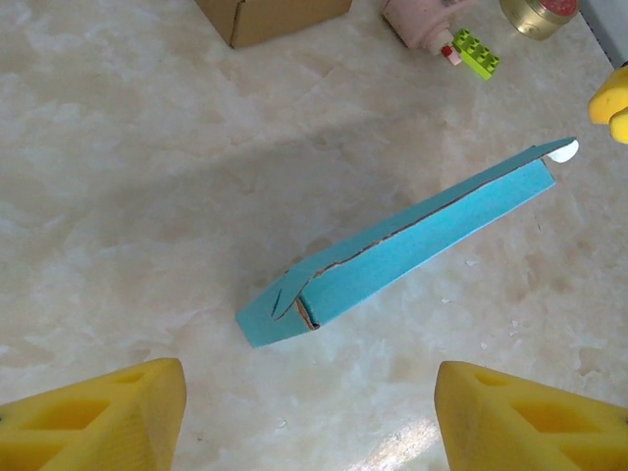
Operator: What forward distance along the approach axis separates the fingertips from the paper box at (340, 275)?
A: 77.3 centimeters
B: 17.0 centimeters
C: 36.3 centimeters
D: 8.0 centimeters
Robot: D
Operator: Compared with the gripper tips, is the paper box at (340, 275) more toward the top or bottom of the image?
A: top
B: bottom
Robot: A
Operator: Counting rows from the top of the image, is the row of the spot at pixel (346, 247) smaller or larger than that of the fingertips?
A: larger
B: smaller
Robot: B
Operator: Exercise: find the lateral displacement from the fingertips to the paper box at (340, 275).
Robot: right 1.4 centimeters
